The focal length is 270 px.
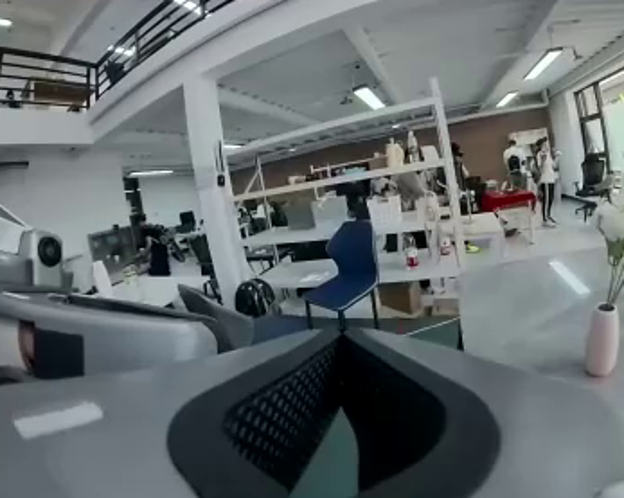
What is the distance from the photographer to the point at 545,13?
55.37 inches

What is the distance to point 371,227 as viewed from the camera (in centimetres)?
176.2

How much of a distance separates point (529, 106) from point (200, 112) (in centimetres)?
534.6

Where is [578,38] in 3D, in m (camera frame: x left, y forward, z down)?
(-3.558, 1.934, -2.704)

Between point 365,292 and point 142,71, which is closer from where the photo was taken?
point 365,292

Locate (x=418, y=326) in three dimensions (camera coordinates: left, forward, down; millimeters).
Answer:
(-735, 1848, 568)

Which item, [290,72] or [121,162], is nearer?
[290,72]

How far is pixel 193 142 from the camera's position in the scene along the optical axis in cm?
236.8

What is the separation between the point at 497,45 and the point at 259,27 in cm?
308.9

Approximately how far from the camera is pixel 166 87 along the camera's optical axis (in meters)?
2.35

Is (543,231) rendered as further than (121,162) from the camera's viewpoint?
No

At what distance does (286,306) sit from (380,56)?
317.2 cm

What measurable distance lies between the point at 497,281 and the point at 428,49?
3250 millimetres

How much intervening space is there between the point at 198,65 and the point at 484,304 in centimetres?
279.6

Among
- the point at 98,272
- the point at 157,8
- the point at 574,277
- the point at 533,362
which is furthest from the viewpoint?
the point at 157,8

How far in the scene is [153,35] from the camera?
2.73 m

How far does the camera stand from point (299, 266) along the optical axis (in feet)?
9.41

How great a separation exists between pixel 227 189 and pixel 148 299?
4.817 ft

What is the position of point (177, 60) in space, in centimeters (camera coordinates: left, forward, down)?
(140.7, 220.4, -179.9)

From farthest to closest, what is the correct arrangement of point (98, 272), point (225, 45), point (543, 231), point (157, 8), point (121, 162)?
1. point (121, 162)
2. point (543, 231)
3. point (157, 8)
4. point (225, 45)
5. point (98, 272)

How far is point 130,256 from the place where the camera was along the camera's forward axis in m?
5.05

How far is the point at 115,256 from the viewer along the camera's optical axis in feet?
15.74

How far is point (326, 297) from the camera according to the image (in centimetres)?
174.7
